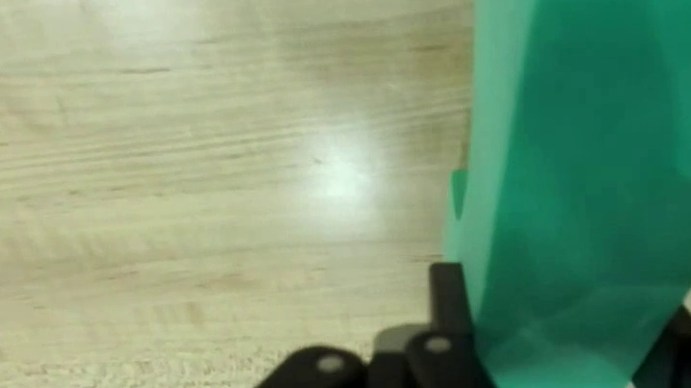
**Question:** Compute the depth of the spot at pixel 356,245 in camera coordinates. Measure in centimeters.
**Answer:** Roughly 25.5 centimeters from the viewpoint.

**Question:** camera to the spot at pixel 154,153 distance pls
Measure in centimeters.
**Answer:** It's roughly 24.8 centimeters from the lens.

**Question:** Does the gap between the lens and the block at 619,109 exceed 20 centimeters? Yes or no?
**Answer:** No

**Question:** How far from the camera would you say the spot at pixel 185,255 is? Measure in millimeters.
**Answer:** Somewhere near 270 millimeters.

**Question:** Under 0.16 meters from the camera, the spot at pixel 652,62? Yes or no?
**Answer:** Yes

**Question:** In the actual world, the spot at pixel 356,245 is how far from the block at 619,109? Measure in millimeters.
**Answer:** Around 177 millimeters, point to point.

